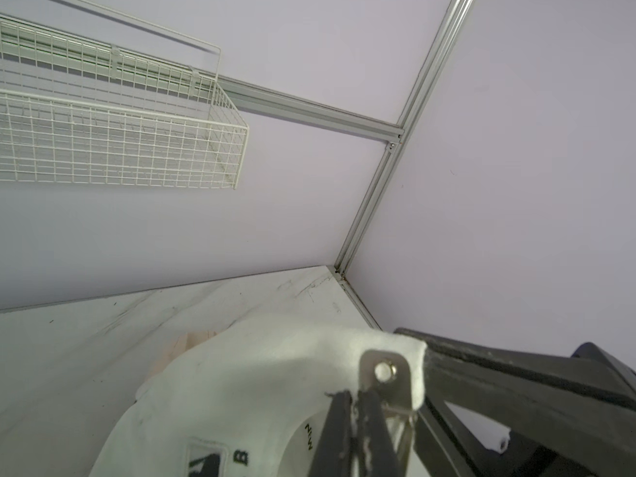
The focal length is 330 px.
### Would you say the spot at 412,94 sits under 35 centimetres away from the camera?
No

### In this picture, how far from the camera is the spot at 436,238?
71.7 centimetres

### Which of the spot at 508,15 and the spot at 457,47 is at the front, depth-wise?
The spot at 508,15

### Can you tell how far the spot at 44,426 is from the camera?
46.7 centimetres

